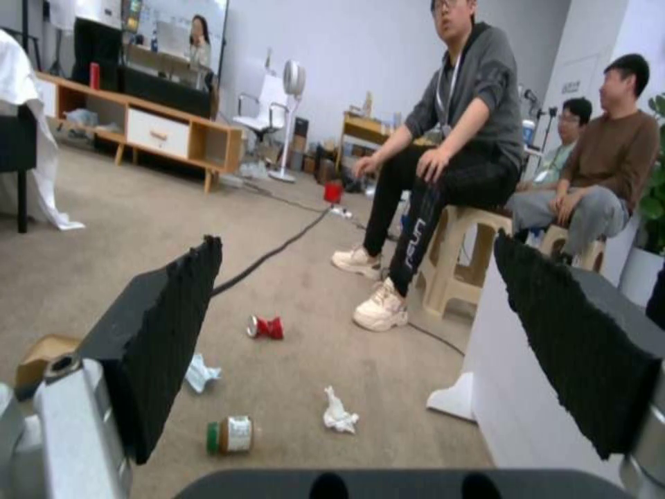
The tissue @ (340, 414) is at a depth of 0.8 meters.
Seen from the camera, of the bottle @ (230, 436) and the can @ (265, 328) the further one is the can.
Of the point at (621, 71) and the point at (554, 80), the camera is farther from the point at (554, 80).
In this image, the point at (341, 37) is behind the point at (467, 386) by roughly 4.1 meters.
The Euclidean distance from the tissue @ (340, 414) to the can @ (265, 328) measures 0.4 meters.
